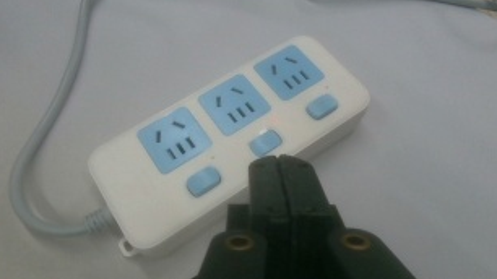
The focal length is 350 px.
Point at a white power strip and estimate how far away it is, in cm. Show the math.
Pixel: (286, 104)
Edge pixels: (112, 212), (348, 72)
Size in the image = sqrt((348 - 112)^2 + (212 - 72)^2) = 274 px
True size: about 16.4 cm
Depth = focal length * true size / size in the image = 350 * 16.4 / 274 = 20.9 cm
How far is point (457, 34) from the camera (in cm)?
27.4
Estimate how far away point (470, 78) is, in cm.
25.7
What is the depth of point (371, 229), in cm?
21.2
